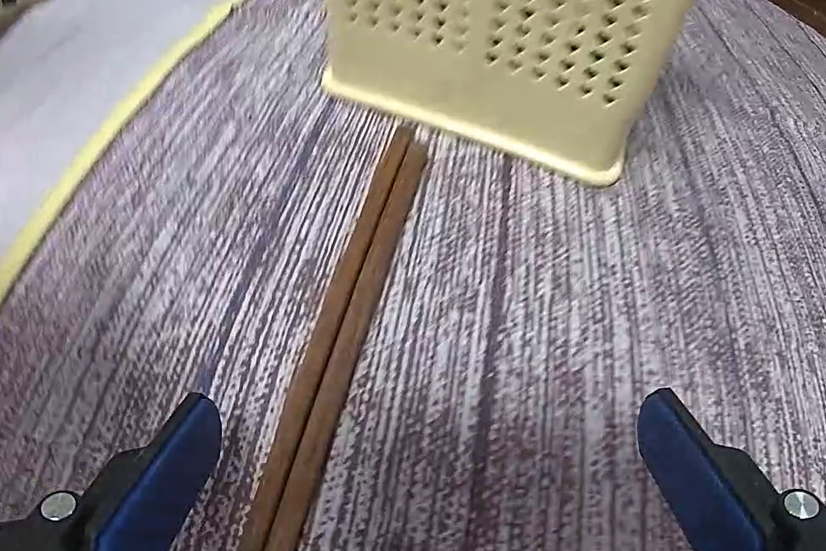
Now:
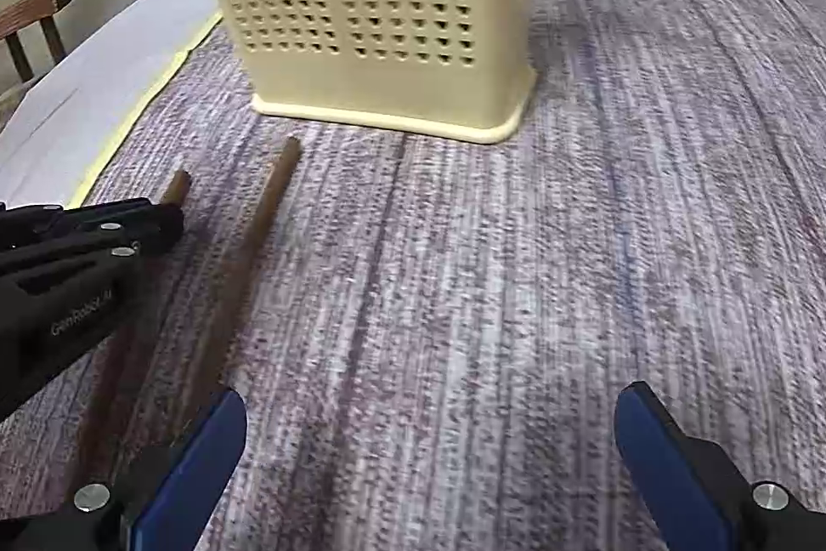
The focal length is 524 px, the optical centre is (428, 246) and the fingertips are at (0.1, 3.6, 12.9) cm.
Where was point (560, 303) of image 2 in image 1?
[681, 367]
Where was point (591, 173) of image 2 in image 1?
[691, 236]
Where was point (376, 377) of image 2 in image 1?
[511, 433]
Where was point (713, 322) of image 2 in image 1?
[797, 396]
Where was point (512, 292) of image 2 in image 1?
[638, 351]
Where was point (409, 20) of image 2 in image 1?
[562, 42]
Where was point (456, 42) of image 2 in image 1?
[605, 77]
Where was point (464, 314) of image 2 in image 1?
[596, 369]
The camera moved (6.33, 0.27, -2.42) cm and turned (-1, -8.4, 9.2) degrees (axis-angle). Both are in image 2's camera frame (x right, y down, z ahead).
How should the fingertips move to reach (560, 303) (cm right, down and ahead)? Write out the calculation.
In image 1: (681, 367)
Lens distortion: too large to triangulate
Depth by eye ≈ 15.8 cm
Right of the camera = (x - centre x) * depth / focal length = (560 - 428) * 15.8 / 524 = 4.0 cm
Down from the camera = (y - centre y) * depth / focal length = (303 - 246) * 15.8 / 524 = 1.7 cm
Offset = (right, down, depth) - fingertips = (4.0, 1.7, 15.8) - (0.1, 3.6, 12.9) = (3.9, -1.9, 2.9) cm
Between the fingers? no
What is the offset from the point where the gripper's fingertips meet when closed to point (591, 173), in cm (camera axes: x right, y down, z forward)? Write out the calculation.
In image 1: (691, 236)
Lens distortion: too large to triangulate
Depth by eye ≈ 19.2 cm
Right of the camera ≈ 6.2 cm
Down from the camera ≈ -2.8 cm
Offset = (right, down, depth) - fingertips = (6.2, -2.8, 19.2) - (0.1, 3.6, 12.9) = (6.1, -6.4, 6.3) cm
Between the fingers? no
